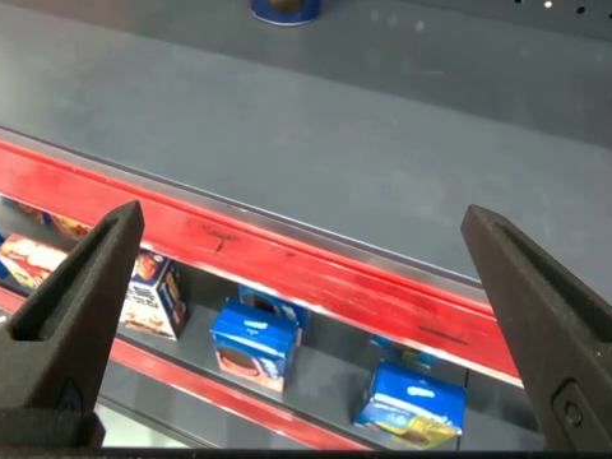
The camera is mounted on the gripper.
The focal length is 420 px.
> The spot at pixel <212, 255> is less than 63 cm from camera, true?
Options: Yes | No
Yes
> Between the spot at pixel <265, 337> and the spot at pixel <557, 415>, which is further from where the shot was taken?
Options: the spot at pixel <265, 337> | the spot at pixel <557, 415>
the spot at pixel <265, 337>
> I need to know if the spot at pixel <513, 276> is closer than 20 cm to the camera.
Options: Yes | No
Yes
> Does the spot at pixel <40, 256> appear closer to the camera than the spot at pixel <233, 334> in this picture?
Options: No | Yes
No
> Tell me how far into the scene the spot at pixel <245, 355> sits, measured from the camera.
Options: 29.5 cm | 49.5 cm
49.5 cm
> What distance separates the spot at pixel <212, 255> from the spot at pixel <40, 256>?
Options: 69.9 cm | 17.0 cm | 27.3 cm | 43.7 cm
43.7 cm
